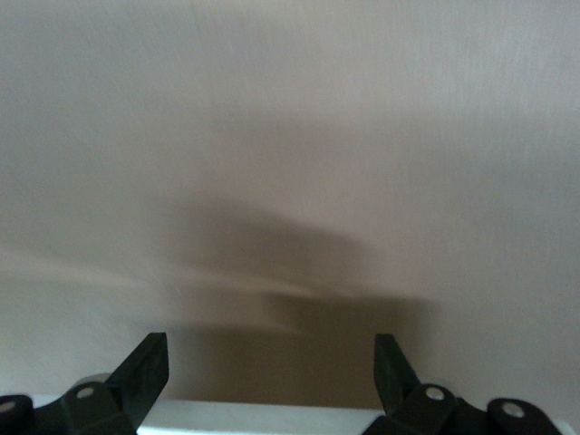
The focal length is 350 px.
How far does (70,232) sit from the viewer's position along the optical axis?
0.200 meters

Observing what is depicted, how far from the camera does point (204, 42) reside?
5.88 inches

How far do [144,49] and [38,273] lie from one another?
155 millimetres

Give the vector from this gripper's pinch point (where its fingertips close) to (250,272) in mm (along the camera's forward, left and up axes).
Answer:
(33, 13, 34)

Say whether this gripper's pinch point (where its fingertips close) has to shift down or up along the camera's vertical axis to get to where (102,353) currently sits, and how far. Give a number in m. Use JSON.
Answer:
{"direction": "down", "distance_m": 0.029}

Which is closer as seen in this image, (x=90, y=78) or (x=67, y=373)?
(x=90, y=78)

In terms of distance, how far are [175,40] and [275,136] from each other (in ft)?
0.194

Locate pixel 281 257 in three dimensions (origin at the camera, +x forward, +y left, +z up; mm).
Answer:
(191, 6, -20)

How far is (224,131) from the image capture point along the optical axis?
0.165 meters

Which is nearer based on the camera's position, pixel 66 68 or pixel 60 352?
pixel 66 68

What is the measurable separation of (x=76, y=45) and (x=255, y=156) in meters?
0.093

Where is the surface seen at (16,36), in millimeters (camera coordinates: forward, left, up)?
(157, 124, 83)

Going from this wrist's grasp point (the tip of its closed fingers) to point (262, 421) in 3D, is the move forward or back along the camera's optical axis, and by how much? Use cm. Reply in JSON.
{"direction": "back", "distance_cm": 2.4}

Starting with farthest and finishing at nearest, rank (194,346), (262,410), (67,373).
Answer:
(67,373), (194,346), (262,410)

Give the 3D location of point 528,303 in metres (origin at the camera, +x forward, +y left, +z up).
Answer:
(0.186, -0.126, -0.044)

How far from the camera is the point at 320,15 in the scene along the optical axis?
0.140 metres

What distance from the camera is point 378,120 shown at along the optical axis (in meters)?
0.155

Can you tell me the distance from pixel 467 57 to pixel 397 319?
0.136 meters

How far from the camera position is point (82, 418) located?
0.301 ft

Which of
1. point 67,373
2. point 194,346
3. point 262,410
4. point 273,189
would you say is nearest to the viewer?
point 262,410

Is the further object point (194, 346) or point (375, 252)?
point (194, 346)

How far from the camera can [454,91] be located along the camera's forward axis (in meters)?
0.147

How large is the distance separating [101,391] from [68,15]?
15.3cm

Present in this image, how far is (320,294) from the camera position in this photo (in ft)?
0.651

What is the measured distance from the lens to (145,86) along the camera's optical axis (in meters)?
0.160

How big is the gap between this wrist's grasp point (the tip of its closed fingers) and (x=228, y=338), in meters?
0.065

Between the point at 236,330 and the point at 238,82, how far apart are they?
14.4 centimetres
